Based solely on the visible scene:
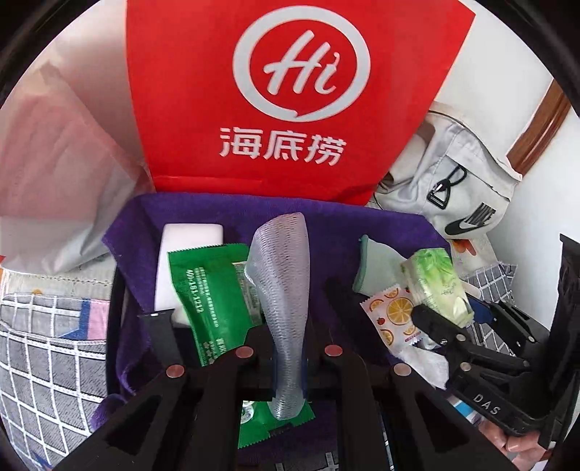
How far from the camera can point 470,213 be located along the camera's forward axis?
234 mm

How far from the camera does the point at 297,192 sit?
204mm

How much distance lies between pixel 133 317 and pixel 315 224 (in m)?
0.185

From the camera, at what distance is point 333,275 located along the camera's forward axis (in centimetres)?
21.1

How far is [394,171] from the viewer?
224 mm

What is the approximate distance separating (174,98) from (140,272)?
5.21 inches

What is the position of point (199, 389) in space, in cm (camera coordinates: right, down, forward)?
(-3.0, 4.9, 6.3)

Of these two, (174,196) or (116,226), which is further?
(174,196)

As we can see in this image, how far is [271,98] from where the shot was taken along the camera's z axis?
120 millimetres

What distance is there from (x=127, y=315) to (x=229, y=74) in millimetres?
184

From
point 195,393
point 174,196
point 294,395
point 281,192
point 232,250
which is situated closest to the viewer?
point 195,393

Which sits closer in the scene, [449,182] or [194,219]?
[194,219]

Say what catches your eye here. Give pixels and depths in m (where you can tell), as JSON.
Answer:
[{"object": "orange-print sachet", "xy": [393, 315], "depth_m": 0.183}, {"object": "white plastic bag", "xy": [54, 174]}, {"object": "red paper bag", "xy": [290, 90], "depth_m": 0.116}, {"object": "translucent white mesh sleeve", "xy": [281, 290]}, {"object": "white block", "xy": [189, 238], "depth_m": 0.162}, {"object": "green wipes packet", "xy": [203, 290], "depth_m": 0.122}]

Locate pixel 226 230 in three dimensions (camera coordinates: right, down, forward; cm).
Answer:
(-5.4, -1.9, 19.5)

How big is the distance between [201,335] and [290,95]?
0.156 meters

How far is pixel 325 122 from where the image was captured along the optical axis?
5.52 inches

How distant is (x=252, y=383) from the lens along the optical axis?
6.7 centimetres

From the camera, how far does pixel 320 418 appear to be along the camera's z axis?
14.2cm
